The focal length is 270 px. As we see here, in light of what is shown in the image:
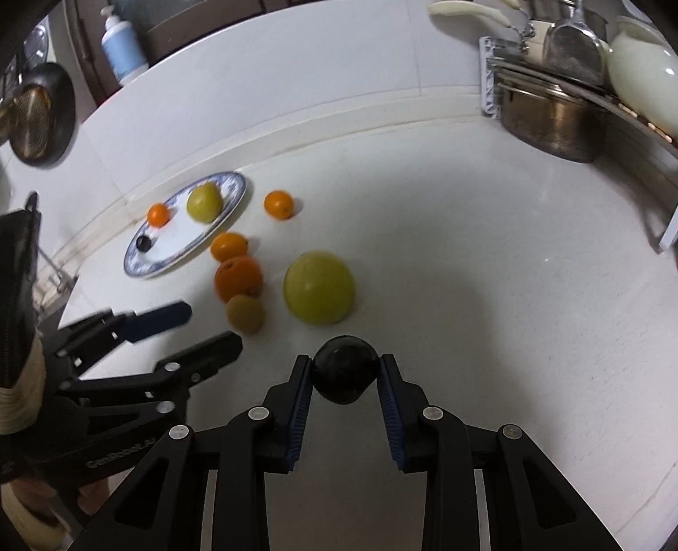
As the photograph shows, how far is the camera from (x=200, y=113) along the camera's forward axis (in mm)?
339

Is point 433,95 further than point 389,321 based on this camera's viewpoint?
Yes

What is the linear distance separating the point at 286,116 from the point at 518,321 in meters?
0.424

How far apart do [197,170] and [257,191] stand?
0.161 m

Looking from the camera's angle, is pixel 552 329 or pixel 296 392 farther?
pixel 552 329

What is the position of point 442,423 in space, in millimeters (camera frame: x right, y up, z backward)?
(31, -44, -68)

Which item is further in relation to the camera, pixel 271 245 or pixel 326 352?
pixel 271 245

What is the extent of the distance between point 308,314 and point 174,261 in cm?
19.2

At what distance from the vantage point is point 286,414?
7.7 centimetres

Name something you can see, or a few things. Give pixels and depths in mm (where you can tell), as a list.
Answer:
- soap bottle (120, 44)
- hanging pan (37, 114)
- large fruit (319, 288): 162 mm

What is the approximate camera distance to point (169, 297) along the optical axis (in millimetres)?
246

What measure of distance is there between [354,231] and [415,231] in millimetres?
55

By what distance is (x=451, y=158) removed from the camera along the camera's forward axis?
11.99 inches

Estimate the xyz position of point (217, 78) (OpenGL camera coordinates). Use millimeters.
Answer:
(-188, 306, -305)

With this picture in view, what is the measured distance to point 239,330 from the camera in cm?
18.8

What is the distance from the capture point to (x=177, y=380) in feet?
0.313

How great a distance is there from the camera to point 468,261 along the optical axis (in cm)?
19.6

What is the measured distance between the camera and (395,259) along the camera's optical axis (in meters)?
0.213
